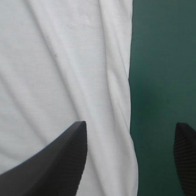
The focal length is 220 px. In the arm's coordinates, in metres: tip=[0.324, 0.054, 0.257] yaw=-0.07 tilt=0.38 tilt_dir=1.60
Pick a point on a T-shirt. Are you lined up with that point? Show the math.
T-shirt: pixel (55, 64)
Spot straight below the gripper: (133, 106)
Offset right in the image ≈ -0.109 m
Offset up in the image ≈ 0.056 m
Image right, in the arm's axes = (cos(yaw), sin(yaw)) = (cos(-0.07), sin(-0.07)) = (0.998, -0.070)
Image up, in the arm's axes = (-sin(yaw), cos(yaw)) = (0.070, 0.998)
Move = offset right * image right + offset up * image up = -0.109 * (0.998, -0.070) + 0.056 * (0.070, 0.998) = (-0.105, 0.064) m
Goal = tip + move = (0.324, 0.054) + (-0.105, 0.064) = (0.219, 0.118) m
Length of the move = sqrt((-0.105)^2 + 0.064^2) = 0.123 m
Lined up (within 0.02 m)? 0.123 >= 0.02, so no
